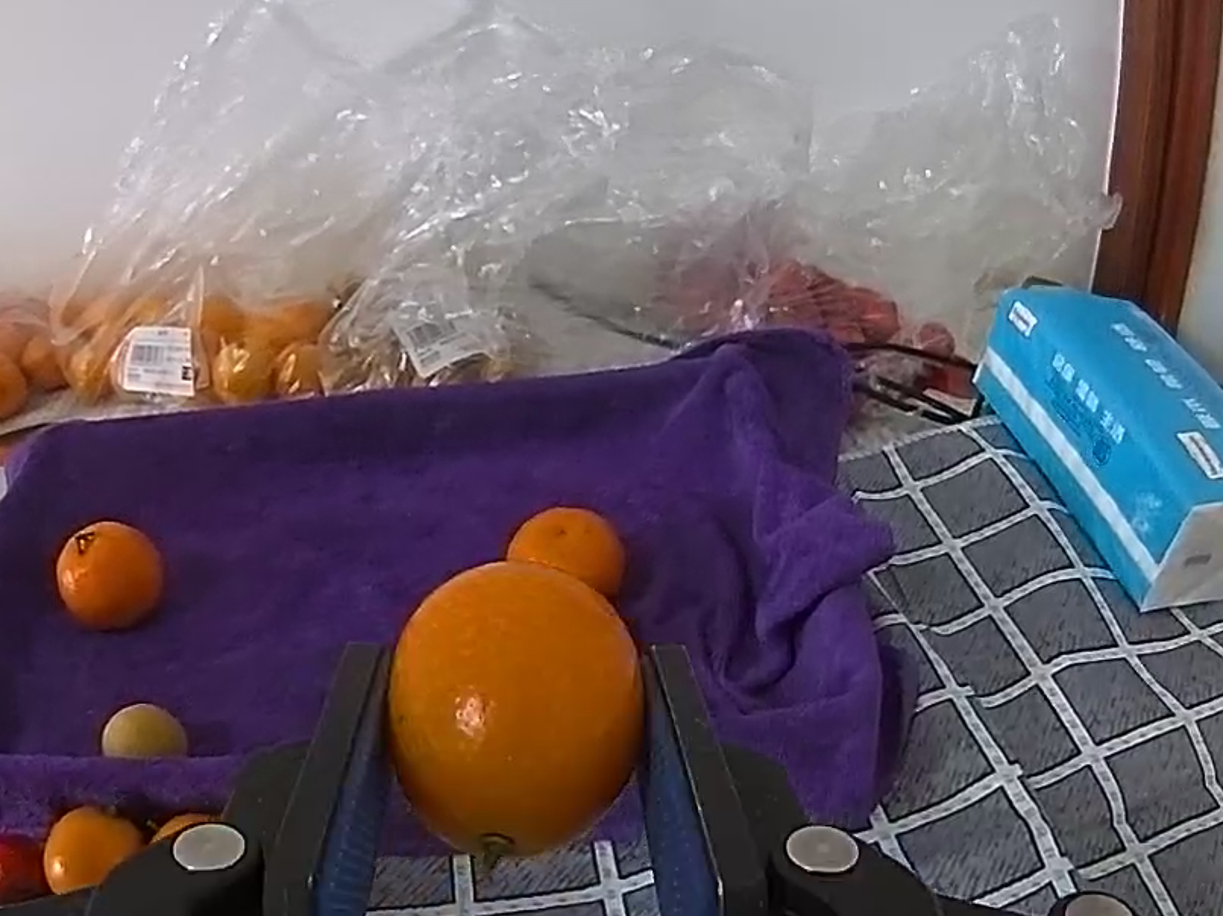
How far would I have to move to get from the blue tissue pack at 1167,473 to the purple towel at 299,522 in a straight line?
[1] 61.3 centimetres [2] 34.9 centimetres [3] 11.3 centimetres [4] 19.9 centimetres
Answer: [2] 34.9 centimetres
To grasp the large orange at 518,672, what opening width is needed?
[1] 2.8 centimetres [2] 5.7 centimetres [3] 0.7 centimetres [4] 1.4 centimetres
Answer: [1] 2.8 centimetres
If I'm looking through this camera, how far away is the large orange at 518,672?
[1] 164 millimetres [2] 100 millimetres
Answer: [2] 100 millimetres
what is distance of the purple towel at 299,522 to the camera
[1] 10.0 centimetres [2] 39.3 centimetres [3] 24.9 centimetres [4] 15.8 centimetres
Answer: [2] 39.3 centimetres
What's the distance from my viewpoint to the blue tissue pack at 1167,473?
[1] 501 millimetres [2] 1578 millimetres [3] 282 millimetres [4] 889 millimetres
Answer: [3] 282 millimetres
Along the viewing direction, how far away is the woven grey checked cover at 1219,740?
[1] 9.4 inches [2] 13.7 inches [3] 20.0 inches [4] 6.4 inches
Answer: [1] 9.4 inches
